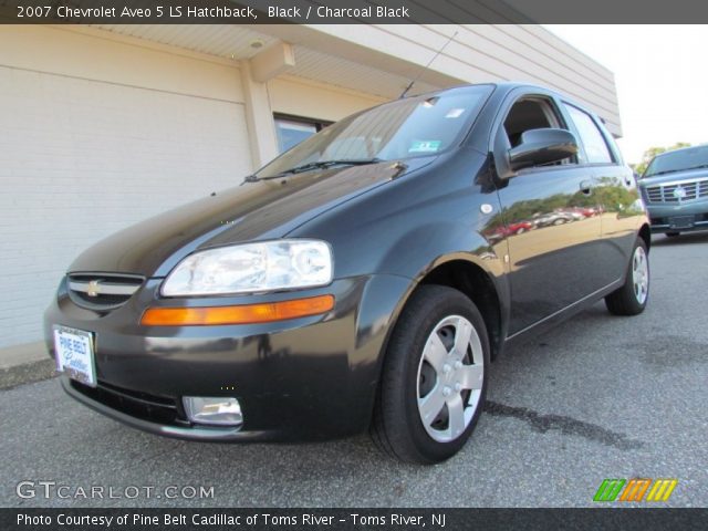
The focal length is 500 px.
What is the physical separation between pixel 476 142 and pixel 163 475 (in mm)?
1955

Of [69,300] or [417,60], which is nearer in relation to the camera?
[69,300]

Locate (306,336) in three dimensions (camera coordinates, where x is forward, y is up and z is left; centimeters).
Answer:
(152, -22, 14)

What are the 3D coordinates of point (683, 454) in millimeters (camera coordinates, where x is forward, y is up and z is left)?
(1869, -706, -1231)

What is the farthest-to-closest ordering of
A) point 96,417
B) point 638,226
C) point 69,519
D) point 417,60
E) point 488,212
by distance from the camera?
point 417,60 → point 638,226 → point 96,417 → point 488,212 → point 69,519

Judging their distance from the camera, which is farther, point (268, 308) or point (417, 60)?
point (417, 60)

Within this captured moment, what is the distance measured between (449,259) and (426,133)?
31.2 inches

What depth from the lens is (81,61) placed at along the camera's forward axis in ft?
17.5

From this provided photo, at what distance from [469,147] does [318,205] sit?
2.77 ft

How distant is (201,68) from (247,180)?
4.15m

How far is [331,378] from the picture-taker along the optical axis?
157cm

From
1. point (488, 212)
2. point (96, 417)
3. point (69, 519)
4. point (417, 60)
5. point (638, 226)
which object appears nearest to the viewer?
point (69, 519)

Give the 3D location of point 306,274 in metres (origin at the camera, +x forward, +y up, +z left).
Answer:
(1.57, -0.03, 0.15)

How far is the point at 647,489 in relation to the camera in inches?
66.4

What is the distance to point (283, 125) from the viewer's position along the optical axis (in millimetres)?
7539

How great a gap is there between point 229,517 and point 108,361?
673 millimetres

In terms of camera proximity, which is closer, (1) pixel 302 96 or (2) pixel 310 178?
(2) pixel 310 178

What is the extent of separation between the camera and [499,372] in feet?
9.48

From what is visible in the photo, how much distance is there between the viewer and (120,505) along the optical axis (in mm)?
1852

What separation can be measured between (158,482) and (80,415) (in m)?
1.13

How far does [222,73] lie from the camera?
21.8 ft

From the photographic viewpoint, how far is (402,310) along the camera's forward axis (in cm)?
177

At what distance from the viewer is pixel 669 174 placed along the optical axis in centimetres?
846
